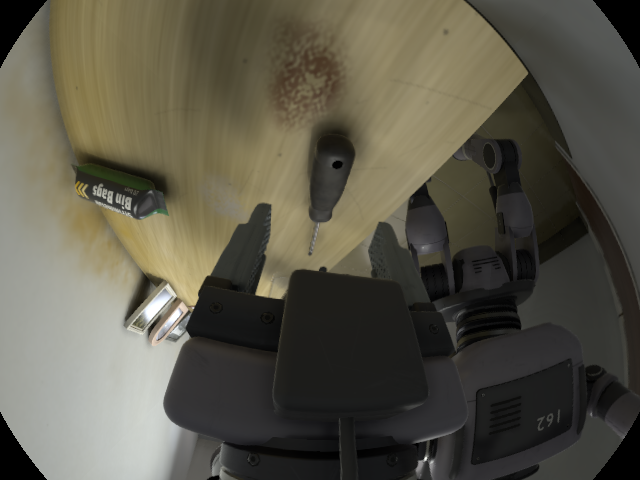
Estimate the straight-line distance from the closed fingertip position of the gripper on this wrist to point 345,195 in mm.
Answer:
86

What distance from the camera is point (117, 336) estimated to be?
38.9 cm

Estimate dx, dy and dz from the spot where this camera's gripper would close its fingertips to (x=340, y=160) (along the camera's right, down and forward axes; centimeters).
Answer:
(1.3, -5.1, -0.1)

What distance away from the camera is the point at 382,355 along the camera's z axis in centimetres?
3.9

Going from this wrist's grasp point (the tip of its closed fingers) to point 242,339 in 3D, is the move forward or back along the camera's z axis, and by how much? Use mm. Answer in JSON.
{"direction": "back", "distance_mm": 100}

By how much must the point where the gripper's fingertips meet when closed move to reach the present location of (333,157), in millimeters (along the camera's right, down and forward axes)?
(8, -53, -4)

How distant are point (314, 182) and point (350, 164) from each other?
0.036 metres

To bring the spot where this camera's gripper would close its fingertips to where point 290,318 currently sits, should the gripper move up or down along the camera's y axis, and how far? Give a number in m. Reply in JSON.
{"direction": "down", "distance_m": 0.025}

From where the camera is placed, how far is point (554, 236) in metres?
1.279

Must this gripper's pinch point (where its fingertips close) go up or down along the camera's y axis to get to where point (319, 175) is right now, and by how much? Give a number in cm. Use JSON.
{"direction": "up", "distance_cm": 4.4}

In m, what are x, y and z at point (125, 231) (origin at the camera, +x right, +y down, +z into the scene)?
(-0.414, -0.018, 0.336)

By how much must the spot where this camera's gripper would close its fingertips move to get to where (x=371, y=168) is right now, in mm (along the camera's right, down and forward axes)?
(47, -60, 38)

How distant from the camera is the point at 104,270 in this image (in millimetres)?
325

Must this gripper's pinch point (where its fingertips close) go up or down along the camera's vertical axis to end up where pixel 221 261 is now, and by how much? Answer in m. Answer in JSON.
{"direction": "down", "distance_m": 0.018}

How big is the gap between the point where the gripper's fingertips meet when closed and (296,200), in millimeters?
96

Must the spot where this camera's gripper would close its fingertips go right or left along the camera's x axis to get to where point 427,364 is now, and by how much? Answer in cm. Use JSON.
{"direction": "right", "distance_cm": 3.3}

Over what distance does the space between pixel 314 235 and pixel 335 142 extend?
14.0 centimetres

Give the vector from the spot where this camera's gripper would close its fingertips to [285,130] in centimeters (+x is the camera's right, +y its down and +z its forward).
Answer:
(-3.2, -8.5, 1.1)

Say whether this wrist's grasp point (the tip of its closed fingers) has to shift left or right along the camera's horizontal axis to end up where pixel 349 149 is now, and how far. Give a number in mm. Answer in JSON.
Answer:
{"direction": "right", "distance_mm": 20}

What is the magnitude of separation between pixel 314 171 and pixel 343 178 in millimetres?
25
